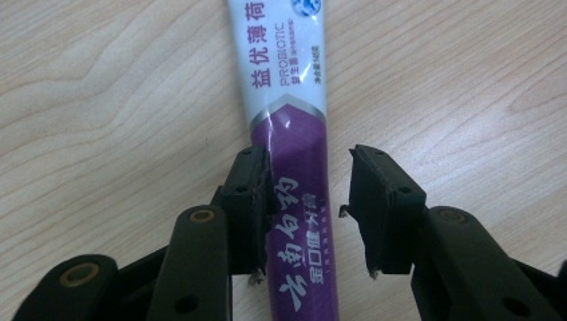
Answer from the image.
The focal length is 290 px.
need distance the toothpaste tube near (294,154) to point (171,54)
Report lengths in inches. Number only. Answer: 3.0
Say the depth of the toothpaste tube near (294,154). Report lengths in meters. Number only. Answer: 0.118
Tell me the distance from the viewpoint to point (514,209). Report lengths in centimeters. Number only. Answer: 14.3
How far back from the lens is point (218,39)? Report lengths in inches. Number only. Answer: 5.4
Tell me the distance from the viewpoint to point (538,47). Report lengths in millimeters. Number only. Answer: 139
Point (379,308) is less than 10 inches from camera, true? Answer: Yes.
